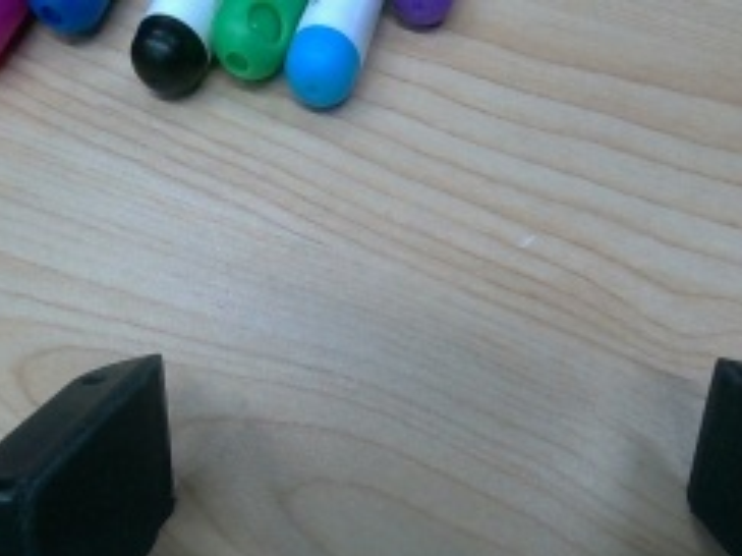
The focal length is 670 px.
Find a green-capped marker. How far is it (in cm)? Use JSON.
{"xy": [245, 62], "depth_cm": 13.6}
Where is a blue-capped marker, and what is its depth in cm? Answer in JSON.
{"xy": [325, 32], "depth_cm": 13.1}
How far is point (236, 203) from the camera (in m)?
0.13
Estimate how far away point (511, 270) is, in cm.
12.2
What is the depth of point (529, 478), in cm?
10.4
